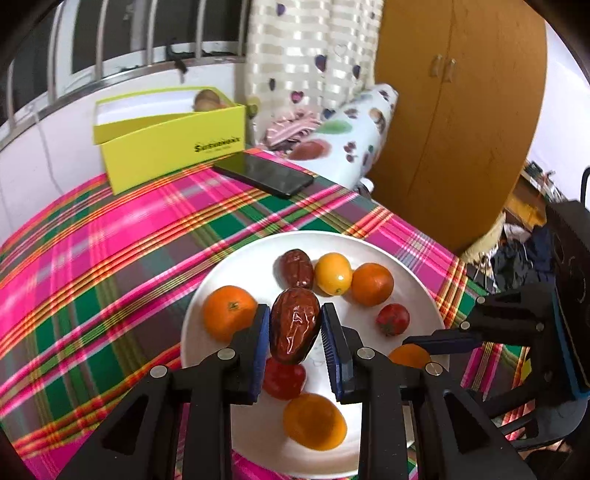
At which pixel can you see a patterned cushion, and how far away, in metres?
(350, 133), 0.500 metres

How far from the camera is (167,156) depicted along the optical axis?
0.317 metres

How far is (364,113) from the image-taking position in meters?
0.547

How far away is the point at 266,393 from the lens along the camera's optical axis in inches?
5.00

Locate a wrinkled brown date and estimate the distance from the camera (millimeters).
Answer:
[294, 331], 104 millimeters

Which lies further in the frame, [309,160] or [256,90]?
[256,90]

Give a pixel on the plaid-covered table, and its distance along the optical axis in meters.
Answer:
(111,240), 0.214 meters

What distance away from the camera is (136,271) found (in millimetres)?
189

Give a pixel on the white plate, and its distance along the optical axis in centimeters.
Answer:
(413, 285), 17.9 centimeters

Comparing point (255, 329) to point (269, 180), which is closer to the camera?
point (255, 329)

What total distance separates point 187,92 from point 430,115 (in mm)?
816

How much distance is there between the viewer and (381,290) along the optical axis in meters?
0.168

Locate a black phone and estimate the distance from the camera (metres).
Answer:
(264,174), 0.325 metres

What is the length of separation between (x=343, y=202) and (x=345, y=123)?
34.4 centimetres

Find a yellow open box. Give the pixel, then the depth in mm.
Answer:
(173, 144), 311 mm

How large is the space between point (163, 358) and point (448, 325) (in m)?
0.252

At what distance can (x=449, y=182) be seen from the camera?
0.718 m

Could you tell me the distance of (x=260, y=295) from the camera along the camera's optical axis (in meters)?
0.180

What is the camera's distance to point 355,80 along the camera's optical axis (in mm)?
675

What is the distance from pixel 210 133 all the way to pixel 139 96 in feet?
0.646

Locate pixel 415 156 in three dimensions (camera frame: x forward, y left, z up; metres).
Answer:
(0.767, -0.490, 0.382)

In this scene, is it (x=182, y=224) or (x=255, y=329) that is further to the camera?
(x=182, y=224)

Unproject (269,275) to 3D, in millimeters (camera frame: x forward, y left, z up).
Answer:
(191, 21, -20)
